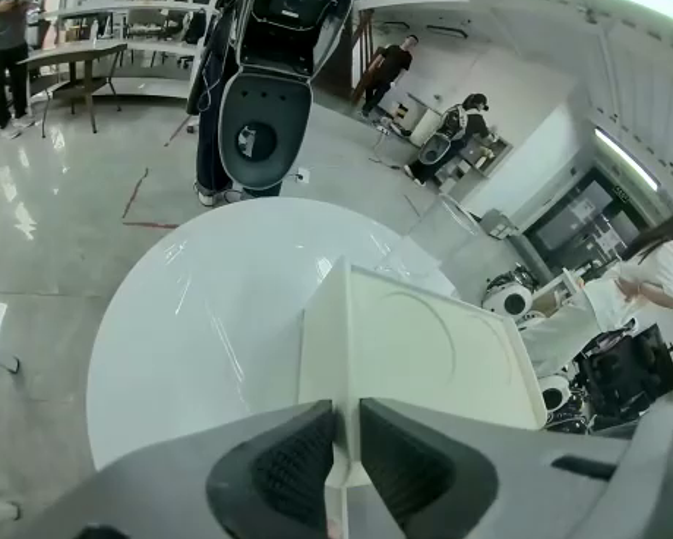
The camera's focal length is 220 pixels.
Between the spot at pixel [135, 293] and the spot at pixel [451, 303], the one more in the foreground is the spot at pixel [135, 293].
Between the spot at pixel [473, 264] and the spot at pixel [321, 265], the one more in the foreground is the spot at pixel [321, 265].
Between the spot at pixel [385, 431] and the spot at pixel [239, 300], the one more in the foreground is the spot at pixel [385, 431].
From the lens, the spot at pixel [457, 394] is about 14.0 cm away.
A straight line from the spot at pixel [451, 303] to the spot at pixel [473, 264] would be 258.3 cm long.
